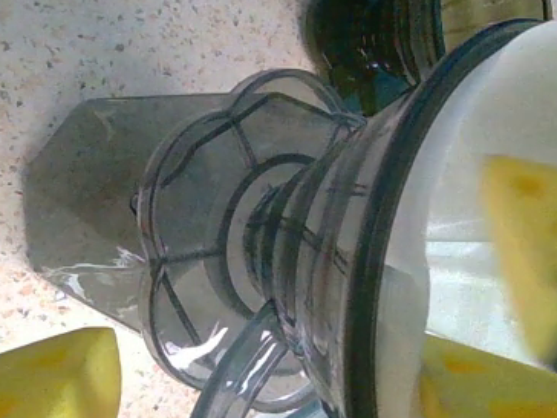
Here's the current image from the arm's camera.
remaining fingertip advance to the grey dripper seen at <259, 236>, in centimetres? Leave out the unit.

5.2

